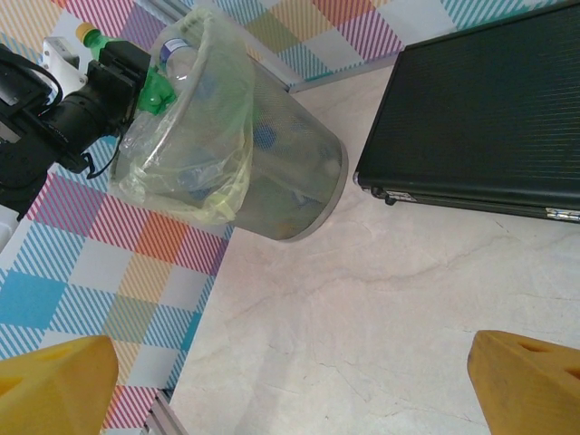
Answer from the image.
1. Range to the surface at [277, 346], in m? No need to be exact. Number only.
0.54
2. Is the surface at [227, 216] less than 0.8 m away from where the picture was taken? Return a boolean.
True
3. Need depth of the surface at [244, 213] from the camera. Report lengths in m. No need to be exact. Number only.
0.49
